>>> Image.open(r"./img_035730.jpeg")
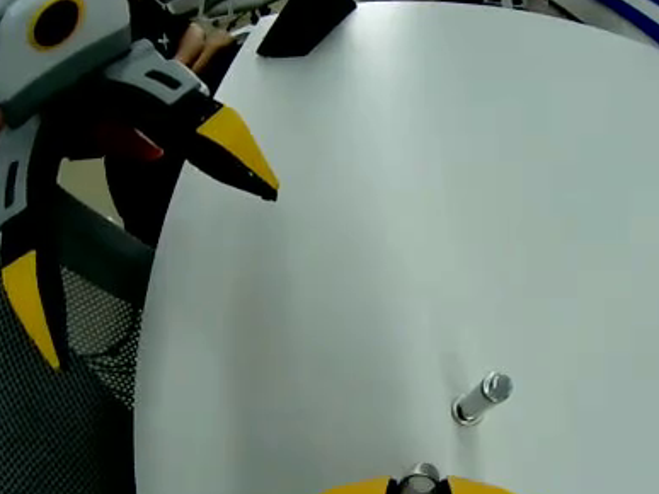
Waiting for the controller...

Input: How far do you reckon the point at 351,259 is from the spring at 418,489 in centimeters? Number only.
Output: 13.9
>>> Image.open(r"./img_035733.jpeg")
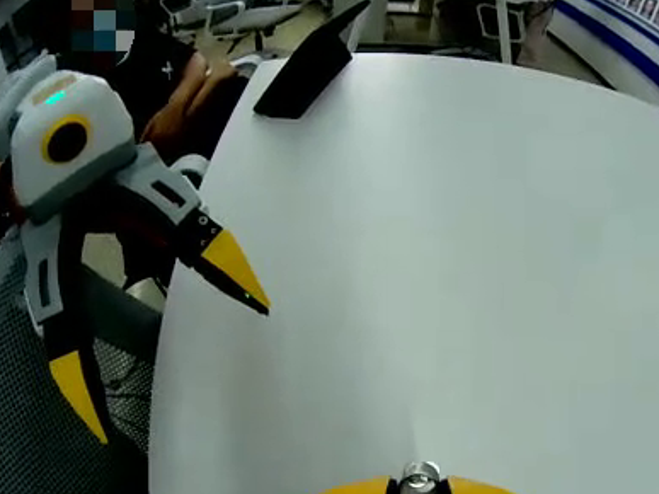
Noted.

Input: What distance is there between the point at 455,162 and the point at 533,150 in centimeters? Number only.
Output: 11.7
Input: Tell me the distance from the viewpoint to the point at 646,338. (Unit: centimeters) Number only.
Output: 22.1
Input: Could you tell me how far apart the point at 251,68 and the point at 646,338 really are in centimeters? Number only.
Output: 112.8
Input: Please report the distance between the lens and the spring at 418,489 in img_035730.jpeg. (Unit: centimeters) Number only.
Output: 9.9
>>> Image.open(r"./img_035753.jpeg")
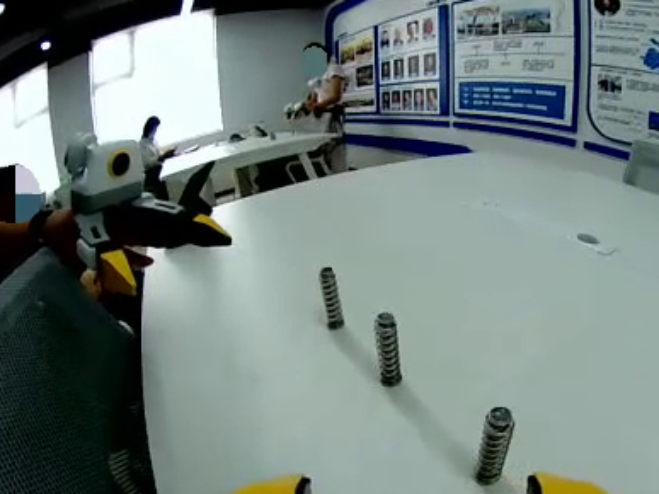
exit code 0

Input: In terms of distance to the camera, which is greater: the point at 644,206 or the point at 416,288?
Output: point at 644,206
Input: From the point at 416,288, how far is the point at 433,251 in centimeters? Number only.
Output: 10.0
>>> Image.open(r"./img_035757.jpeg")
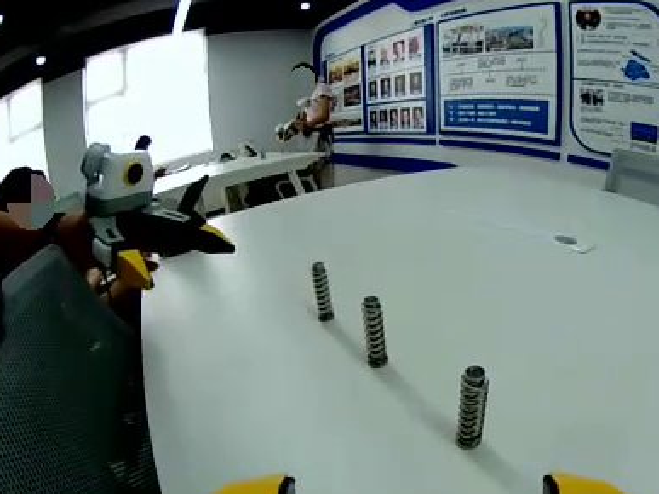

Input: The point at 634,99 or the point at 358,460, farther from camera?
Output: point at 634,99
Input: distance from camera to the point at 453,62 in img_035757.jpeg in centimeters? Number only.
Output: 252.7
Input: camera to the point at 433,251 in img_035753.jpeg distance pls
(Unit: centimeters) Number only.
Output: 45.2
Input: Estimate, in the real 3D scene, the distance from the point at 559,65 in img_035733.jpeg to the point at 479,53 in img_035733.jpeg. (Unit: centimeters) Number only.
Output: 115.5
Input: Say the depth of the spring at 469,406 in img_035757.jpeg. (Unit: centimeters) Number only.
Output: 17.0
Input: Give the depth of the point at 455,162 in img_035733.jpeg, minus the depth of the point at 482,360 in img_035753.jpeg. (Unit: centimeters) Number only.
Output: 11.6
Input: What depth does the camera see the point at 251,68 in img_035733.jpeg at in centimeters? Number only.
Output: 99.3
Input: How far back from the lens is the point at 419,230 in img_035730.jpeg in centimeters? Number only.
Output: 22.1
